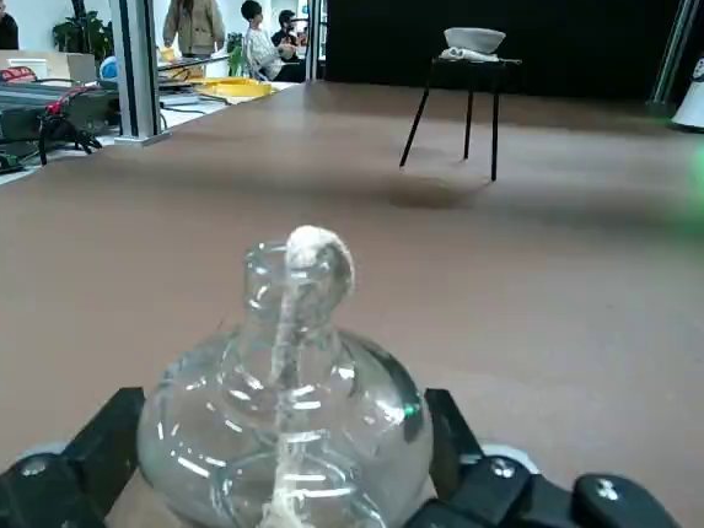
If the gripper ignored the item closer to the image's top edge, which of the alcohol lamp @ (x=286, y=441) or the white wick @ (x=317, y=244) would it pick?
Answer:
The alcohol lamp.
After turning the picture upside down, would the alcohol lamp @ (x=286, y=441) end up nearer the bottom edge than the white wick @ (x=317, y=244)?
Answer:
No.
